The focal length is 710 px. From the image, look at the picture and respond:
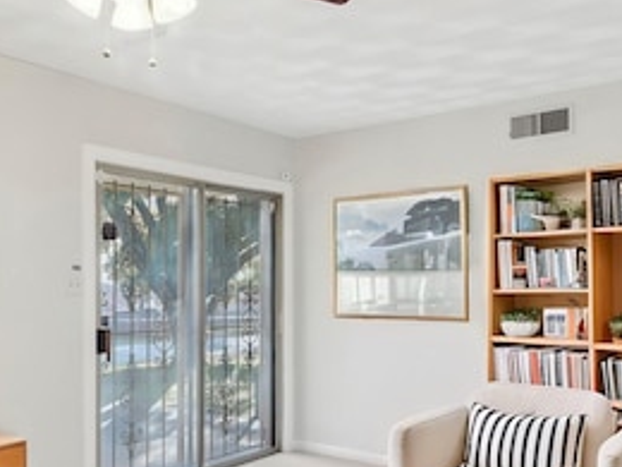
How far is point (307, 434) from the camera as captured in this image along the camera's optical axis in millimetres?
5391

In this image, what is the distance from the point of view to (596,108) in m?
4.33

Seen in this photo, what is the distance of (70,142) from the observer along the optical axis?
3830mm

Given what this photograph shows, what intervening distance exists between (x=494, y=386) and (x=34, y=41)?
2.75m

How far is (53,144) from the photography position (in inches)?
147

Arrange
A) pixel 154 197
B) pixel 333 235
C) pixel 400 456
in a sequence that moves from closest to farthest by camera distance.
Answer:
pixel 400 456
pixel 154 197
pixel 333 235

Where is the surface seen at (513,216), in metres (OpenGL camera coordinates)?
(1.17, 0.09, -4.32)

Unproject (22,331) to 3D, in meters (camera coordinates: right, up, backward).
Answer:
(-1.50, -0.51, -3.52)

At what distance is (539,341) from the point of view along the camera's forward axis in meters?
4.19

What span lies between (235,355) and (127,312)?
3.58 ft

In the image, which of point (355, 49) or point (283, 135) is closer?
point (355, 49)

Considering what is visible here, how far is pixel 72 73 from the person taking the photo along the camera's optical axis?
12.6 feet

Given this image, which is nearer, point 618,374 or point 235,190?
point 618,374

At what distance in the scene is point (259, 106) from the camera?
4.61m

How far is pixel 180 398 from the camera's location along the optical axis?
4.56 metres

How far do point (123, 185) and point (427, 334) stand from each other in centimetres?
225

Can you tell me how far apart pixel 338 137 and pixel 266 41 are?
77.0 inches

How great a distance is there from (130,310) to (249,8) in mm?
2021

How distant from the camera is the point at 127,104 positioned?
419 cm

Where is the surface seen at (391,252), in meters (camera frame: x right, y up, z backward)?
(0.54, -0.15, -5.05)

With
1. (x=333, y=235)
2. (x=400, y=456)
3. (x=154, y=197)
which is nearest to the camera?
(x=400, y=456)

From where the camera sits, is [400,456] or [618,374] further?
[618,374]

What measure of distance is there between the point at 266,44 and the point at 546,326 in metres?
2.29
